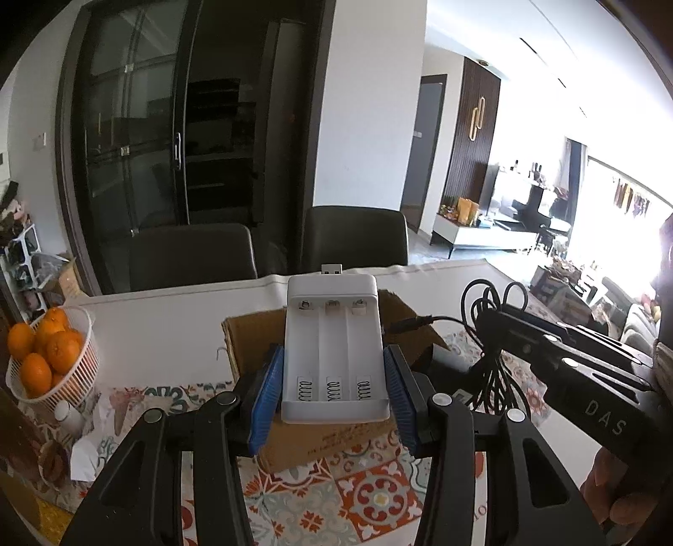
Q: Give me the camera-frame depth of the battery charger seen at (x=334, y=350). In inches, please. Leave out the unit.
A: 4.8
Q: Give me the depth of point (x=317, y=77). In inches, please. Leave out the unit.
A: 39.5
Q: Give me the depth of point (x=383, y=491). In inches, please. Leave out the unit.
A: 9.9
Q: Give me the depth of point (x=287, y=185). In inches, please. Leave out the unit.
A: 59.8
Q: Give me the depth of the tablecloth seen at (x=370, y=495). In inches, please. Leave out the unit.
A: 9.7
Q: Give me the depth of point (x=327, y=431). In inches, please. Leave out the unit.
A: 8.8
